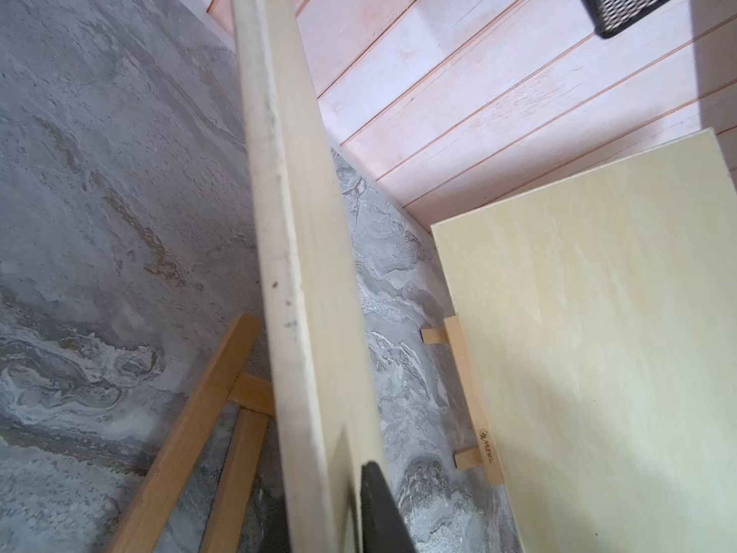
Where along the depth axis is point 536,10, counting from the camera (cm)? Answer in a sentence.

Point 536,10 has a depth from the camera of 33.7 centimetres.

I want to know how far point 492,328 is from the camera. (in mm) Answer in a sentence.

Point 492,328 sits 409 millimetres from the camera.

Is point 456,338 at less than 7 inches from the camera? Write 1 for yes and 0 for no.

0

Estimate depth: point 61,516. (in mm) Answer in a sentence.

Point 61,516 lies at roughly 154 millimetres from the camera.

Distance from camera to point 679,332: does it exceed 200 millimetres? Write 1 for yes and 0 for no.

1

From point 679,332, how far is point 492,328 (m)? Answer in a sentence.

The vector from point 679,332 to point 492,328 has a length of 0.174 metres.

